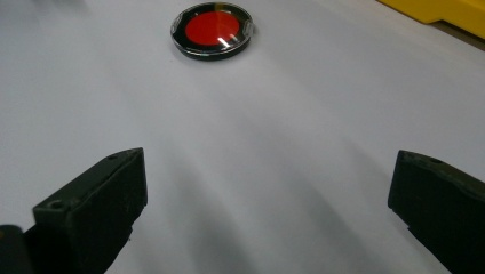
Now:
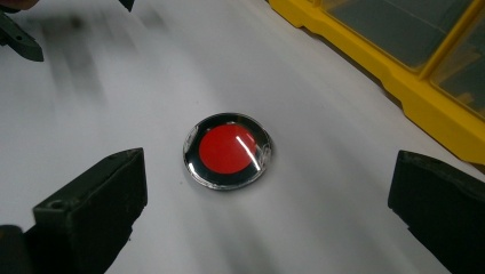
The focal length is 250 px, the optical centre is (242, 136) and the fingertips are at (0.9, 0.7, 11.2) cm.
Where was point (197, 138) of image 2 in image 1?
[183, 23]
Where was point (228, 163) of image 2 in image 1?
[213, 37]
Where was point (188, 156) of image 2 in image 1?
[175, 36]
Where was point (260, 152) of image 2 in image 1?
[243, 27]
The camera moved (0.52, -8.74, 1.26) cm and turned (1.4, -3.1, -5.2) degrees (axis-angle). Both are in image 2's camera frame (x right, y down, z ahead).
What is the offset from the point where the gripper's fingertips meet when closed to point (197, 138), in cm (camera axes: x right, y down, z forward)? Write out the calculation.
Match in image 1: (183, 23)
Lens distortion: small
With the camera's turn undone = (183, 23) rotated by (-1.4, 3.1, 5.2) degrees = (208, 27)
Parallax in y = 27 - 138 = -111 px
Pixels from centre = 27 - 136 = -109 px
Depth = (focal length * move down - pixels from centre * move ahead) / parallax = (250 * (-8.74) - (-109) * 1.26) / (-111) = (-2185 - (-137.34)) / (-111) = -2047.66 / (-111) = 18.4 cm
Right of the camera = (x - centre x) * depth / focal length = (197 - 242) * 18.4 / 250 = -3.3 cm
Down from the camera = (y - centre y) * depth / focal length = (138 - 136) * 18.4 / 250 = 0.1 cm
Offset = (right, down, depth) - fingertips = (-3.3, 0.1, 18.4) - (0.9, 0.7, 11.2) = (-4.2, -0.6, 7.2) cm
Between the fingers? no
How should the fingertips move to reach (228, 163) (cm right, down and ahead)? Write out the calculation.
Match in image 1: (213, 37)
Lens distortion: small
With the camera's turn undone = (213, 37) rotated by (-1.4, 3.1, 5.2) degrees = (236, 43)
Parallax in y = 43 - 163 = -120 px
Pixels from centre = 43 - 136 = -93 px
Depth = (focal length * move down - pixels from centre * move ahead) / parallax = (250 * (-8.74) - (-93) * 1.26) / (-120) = (-2185 - (-117.18)) / (-120) = -2067.82 / (-120) = 17.2 cm
Right of the camera = (x - centre x) * depth / focal length = (228 - 242) * 17.2 / 250 = -1.0 cm
Down from the camera = (y - centre y) * depth / focal length = (163 - 136) * 17.2 / 250 = 1.9 cm
Offset = (right, down, depth) - fingertips = (-1.0, 1.9, 17.2) - (0.9, 0.7, 11.2) = (-1.9, 1.2, 6.0) cm
Between the fingers? no
